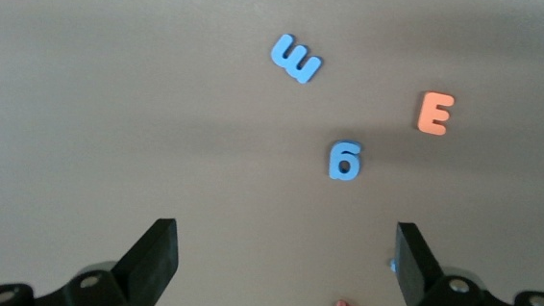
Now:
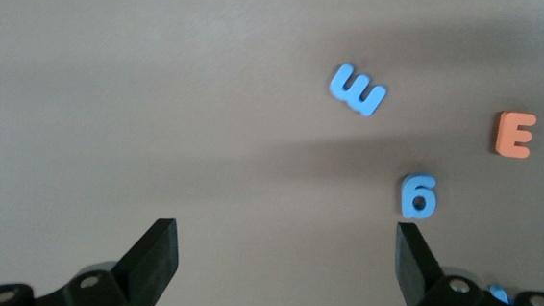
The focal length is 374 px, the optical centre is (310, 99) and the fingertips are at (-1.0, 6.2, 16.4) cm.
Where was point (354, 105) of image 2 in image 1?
[292, 72]
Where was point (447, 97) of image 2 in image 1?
[376, 73]
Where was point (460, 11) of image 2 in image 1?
out of view
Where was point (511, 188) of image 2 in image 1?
[428, 161]
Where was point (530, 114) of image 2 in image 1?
[448, 96]
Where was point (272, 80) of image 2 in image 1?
[222, 43]
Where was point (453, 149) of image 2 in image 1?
[378, 121]
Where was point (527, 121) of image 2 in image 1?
[445, 102]
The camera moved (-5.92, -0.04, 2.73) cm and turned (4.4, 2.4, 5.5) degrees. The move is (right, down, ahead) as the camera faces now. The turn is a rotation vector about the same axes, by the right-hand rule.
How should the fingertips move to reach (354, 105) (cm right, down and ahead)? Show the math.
In image 1: (292, 72)
Lens distortion: small
With the camera's turn undone = (292, 72) rotated by (-4.4, -2.4, -5.5) degrees = (275, 103)
Disparity in x = 275 - 354 = -79 px
Pixels from centre = 275 - 310 = -35 px
Depth = (focal length * move right - pixels from centre * move ahead) / disparity = (374 * (-5.92) - (-35) * 2.73) / (-79) = (-2214.08 - (-95.55)) / (-79) = -2118.53 / (-79) = 26.8 cm
Right of the camera = (x - centre x) * depth / focal length = (354 - 310) * 26.8 / 374 = 3.2 cm
Down from the camera = (y - centre y) * depth / focal length = (105 - 99) * 26.8 / 374 = 0.4 cm
Offset = (right, down, depth) - fingertips = (3.2, 0.4, 26.8) - (-1.0, 6.2, 16.4) = (4.2, -5.8, 10.4) cm
Is that point where the fingertips would close? no
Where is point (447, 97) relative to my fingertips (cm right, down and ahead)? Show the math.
In image 1: (376, 73)
Lens distortion: small
With the camera's turn undone = (376, 73) rotated by (-4.4, -2.4, -5.5) degrees = (358, 96)
Disparity in x = 358 - 447 = -89 px
Pixels from centre = 358 - 310 = 48 px
Depth = (focal length * move right - pixels from centre * move ahead) / disparity = (374 * (-5.92) - 48 * 2.73) / (-89) = (-2214.08 - 131.04) / (-89) = -2345.12 / (-89) = 26.3 cm
Right of the camera = (x - centre x) * depth / focal length = (447 - 310) * 26.3 / 374 = 9.6 cm
Down from the camera = (y - centre y) * depth / focal length = (97 - 99) * 26.3 / 374 = -0.1 cm
Offset = (right, down, depth) - fingertips = (9.6, -0.1, 26.3) - (-1.0, 6.2, 16.4) = (10.6, -6.3, 9.9) cm
Is that point where the fingertips would close? no
